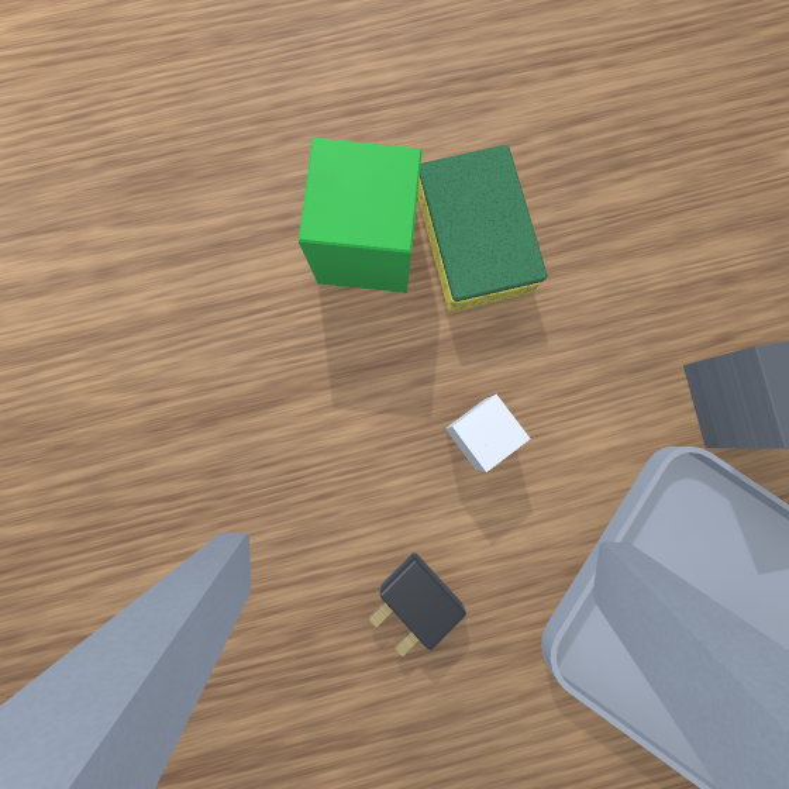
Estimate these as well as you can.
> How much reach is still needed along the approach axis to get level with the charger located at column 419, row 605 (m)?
0.107
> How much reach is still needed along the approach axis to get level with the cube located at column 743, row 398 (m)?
0.125
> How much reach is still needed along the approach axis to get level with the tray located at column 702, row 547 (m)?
0.131
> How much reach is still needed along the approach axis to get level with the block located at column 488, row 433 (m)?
0.124
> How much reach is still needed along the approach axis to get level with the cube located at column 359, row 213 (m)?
0.133
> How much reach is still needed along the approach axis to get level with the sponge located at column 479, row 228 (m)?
0.167
